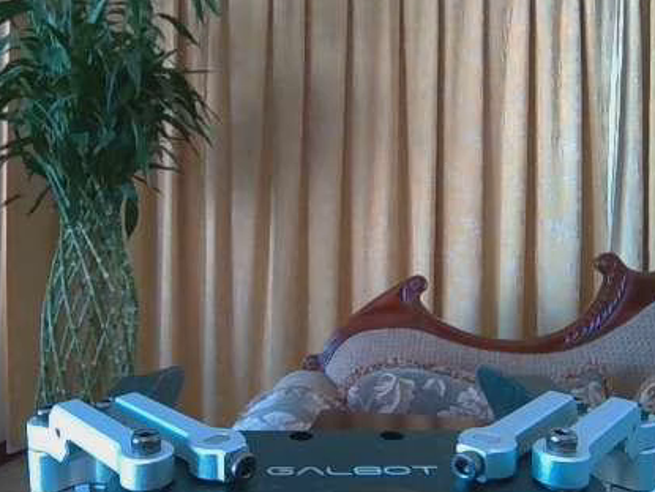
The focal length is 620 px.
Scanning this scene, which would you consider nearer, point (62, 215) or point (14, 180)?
point (62, 215)

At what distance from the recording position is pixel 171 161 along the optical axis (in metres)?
2.556

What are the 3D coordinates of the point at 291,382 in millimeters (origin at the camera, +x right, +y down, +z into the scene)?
(-107, 399, 1823)

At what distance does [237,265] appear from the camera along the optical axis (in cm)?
256.2

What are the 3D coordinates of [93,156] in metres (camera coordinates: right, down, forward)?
(-0.707, -0.270, 1.845)

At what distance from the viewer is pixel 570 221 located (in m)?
2.331

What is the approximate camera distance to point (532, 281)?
2398 mm

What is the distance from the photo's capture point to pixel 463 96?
2.404 meters

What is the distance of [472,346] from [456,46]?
3.937 feet

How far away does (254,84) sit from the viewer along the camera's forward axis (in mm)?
2529

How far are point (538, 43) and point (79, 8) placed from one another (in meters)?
1.644

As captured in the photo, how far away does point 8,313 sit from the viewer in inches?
105.30

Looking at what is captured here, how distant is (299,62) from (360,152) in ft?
1.464

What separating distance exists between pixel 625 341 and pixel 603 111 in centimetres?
95.0

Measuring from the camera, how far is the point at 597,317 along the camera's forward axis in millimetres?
1846

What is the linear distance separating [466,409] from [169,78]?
4.431ft

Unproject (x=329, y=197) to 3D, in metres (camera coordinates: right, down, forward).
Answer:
(0.005, -0.194, 2.508)

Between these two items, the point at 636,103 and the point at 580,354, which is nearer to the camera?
the point at 580,354

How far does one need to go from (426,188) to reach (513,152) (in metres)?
0.350

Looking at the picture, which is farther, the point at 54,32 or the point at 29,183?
the point at 29,183

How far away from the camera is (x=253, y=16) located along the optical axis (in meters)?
2.522
